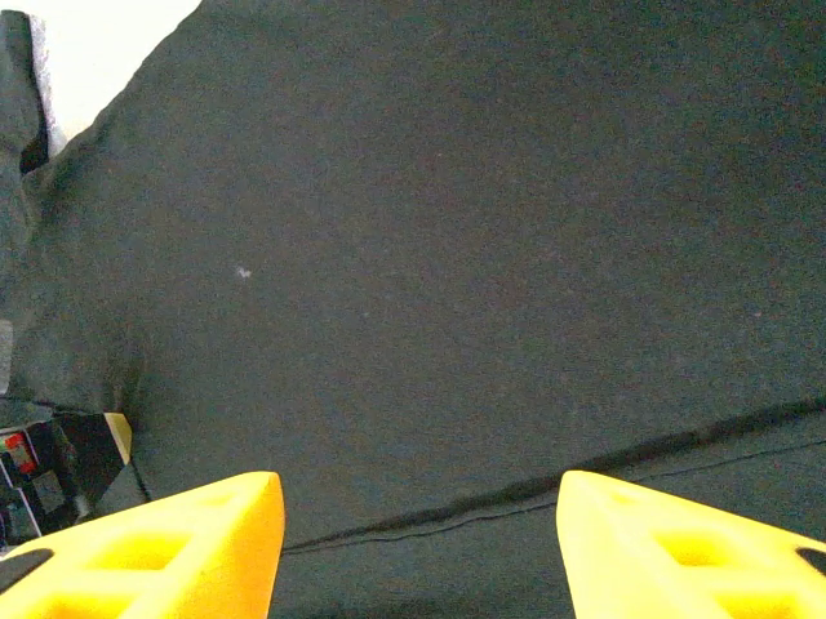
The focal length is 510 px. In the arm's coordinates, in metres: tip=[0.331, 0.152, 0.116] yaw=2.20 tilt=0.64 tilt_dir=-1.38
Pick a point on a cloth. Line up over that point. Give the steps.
Cloth: at (452, 258)
Where the gripper would land: (581, 361)
Gap right in the image: about -0.051 m
Gap up in the image: about 0.032 m
Image right, in the arm's axes = (cos(yaw), sin(yaw)) = (cos(2.20), sin(2.20)) = (-0.589, 0.808)
Image up, in the arm's axes = (-sin(yaw), cos(yaw)) = (-0.808, -0.589)
Move = gap right * image right + gap up * image up = -0.051 * (-0.589, 0.808) + 0.032 * (-0.808, -0.589) = (0.004, -0.060) m
New position = tip + move = (0.331, 0.152) + (0.004, -0.060) = (0.335, 0.092) m
Distance to move = sqrt(0.004^2 + (-0.060)^2) = 0.060 m
Lined up to begin with (within 0.02 m)? 0.060 >= 0.02, so no
